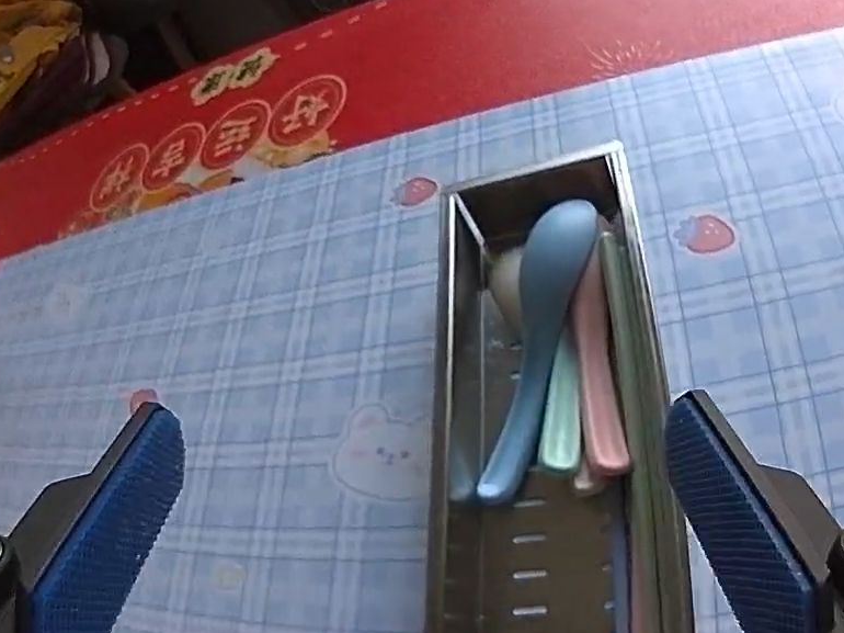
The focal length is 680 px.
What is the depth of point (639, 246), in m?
0.28
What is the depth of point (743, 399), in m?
0.26
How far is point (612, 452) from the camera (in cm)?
24.9
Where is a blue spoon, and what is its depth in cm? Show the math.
Position in the image: (559, 246)
Opposite edges: (486, 504), (573, 200)
Span in the image = sqrt((573 - 486)**2 + (504 - 200)**2) = 316 px
True span ~ 14.5 cm
Distance from the camera = focal length * true span / span in the image = 680 * 14.5 / 316 = 31.2 cm
